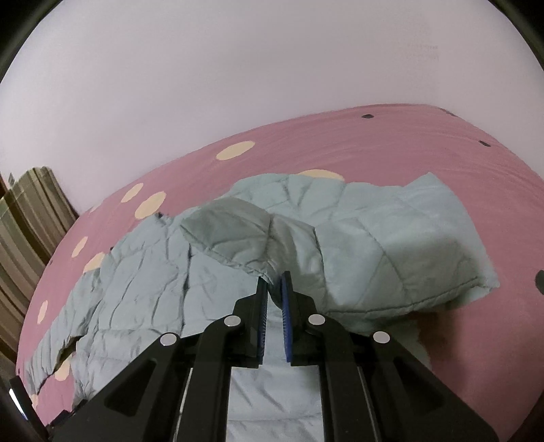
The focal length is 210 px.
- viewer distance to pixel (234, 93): 57.3 cm
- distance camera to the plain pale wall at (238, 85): 55.5 cm
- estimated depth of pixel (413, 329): 12.0 cm
